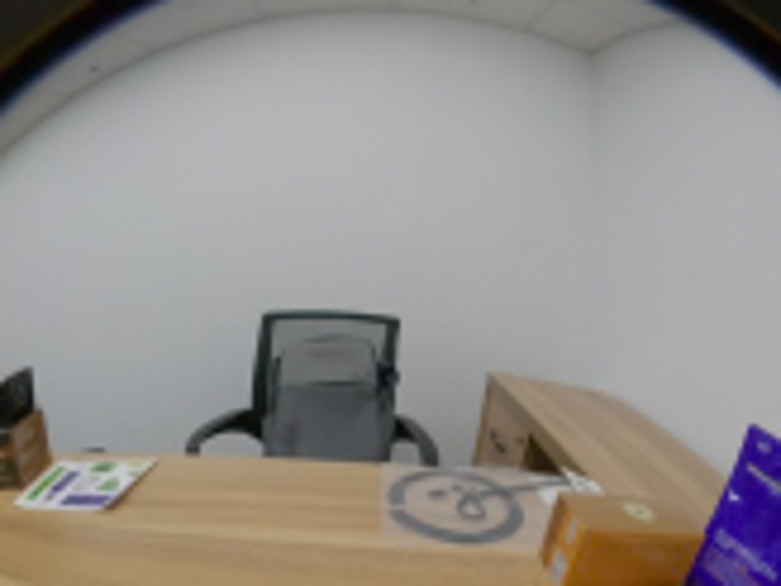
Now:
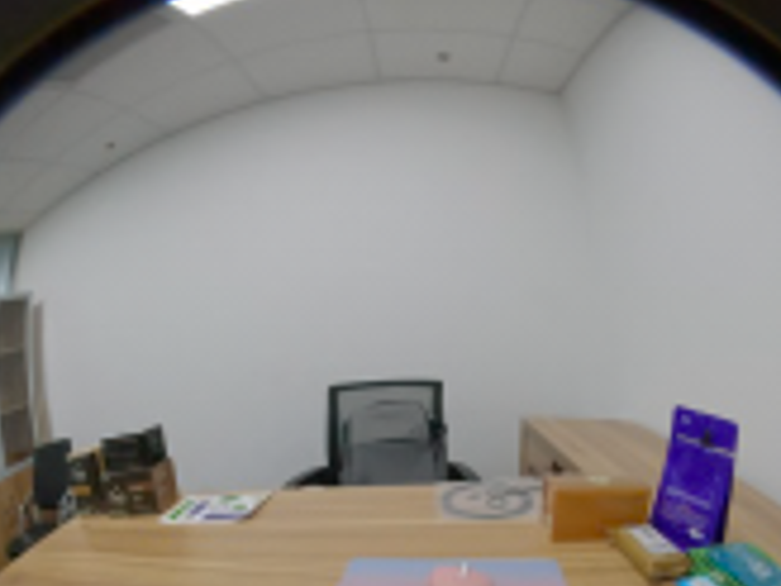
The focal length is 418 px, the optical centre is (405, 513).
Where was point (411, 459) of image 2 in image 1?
[352, 408]
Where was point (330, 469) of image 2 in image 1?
[254, 412]
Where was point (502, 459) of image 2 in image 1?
[455, 414]
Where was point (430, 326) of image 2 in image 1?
[393, 255]
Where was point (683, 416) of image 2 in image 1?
[759, 442]
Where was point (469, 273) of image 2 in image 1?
[447, 204]
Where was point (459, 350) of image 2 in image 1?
[422, 286]
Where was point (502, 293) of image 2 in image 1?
[482, 230]
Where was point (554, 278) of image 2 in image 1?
[545, 225]
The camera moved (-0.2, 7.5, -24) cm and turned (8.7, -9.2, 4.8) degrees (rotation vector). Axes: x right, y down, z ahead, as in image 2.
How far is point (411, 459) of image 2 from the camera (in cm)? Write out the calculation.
Same point in image 1: (352, 408)
Lens distortion: small
Corrected for the turn = (352, 408) rotated by (-8.7, 9.2, -4.8) degrees = (414, 476)
Disparity in y = 476 - 459 = 17 px
Pixels from centre = 476 - 513 = -37 px
Depth = (focal length × move down - pixels from centre × move ahead) / disparity = (418 × 7.5 - (-37) × (-24)) / 17 = (3135 - 888) / 17 = 2247 / 17 = 132.2 cm
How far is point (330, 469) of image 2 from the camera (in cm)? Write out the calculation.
Same point in image 1: (254, 412)
Lens distortion: too large to triangulate
Depth ≈ 146.5 cm
